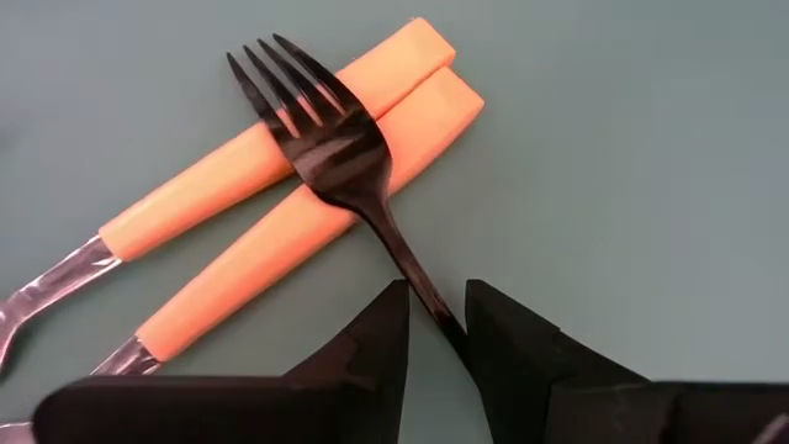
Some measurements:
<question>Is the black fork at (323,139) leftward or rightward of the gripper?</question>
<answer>left</answer>
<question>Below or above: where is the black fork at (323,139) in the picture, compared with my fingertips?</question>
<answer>above</answer>
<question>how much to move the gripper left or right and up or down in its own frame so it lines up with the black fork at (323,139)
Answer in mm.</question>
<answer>30 mm to the left, 41 mm up</answer>
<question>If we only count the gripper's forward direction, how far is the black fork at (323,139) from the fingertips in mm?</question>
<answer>11 mm</answer>
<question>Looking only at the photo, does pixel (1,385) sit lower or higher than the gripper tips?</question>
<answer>lower</answer>
